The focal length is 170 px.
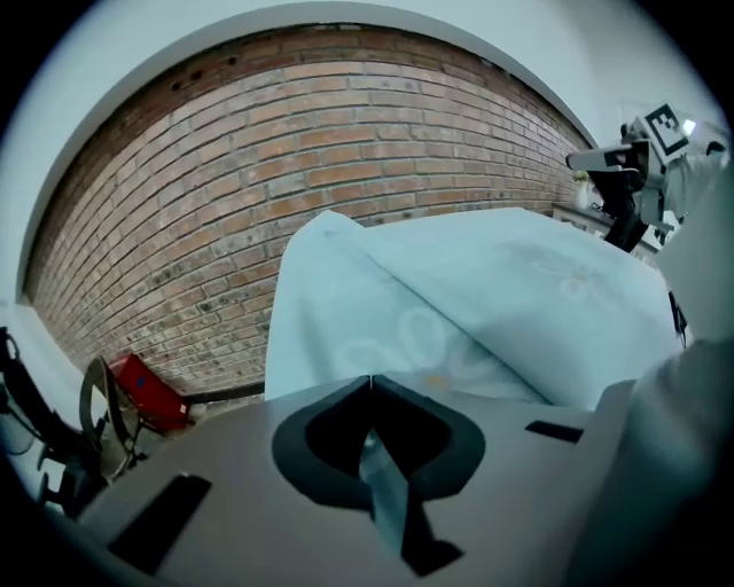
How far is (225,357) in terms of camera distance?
656 millimetres

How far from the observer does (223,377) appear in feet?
2.341

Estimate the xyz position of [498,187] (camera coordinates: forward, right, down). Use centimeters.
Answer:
(63.6, 61.7, -50.3)

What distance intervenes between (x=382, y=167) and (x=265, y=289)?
57.8 centimetres

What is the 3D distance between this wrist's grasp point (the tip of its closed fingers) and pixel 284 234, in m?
0.536

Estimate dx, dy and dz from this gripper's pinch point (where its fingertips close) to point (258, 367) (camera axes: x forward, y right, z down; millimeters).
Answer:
(638, -564, 325)

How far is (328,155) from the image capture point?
1.392ft

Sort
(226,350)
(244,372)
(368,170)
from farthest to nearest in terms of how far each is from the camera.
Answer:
(244,372) > (226,350) > (368,170)

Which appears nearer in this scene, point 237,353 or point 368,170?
point 368,170

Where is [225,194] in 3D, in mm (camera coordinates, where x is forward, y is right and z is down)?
(383, -423, -291)

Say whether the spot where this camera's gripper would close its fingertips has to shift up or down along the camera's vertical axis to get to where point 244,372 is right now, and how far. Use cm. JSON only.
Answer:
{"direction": "down", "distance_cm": 35.8}

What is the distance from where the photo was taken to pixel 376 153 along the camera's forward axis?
0.456 meters

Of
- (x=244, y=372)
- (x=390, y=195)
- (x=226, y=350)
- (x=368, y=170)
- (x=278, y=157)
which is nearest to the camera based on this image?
(x=278, y=157)

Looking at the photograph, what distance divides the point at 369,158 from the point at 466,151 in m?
0.409

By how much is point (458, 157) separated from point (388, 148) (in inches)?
11.70

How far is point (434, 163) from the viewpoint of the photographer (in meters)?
0.516

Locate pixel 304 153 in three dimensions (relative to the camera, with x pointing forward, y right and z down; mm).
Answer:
(401, -185, -402)

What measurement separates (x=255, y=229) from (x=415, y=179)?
56.0cm

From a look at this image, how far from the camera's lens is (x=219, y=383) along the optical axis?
0.726 metres

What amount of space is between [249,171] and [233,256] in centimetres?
27.0

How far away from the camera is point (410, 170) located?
0.511m

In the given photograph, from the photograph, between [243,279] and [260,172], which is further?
[243,279]

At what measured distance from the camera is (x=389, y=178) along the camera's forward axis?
1.674 feet

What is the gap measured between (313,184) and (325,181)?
35mm

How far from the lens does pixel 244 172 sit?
374 mm

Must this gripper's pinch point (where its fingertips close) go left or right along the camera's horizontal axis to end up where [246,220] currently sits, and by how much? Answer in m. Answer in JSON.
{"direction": "left", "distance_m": 0.384}

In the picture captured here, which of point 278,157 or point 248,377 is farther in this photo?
point 248,377
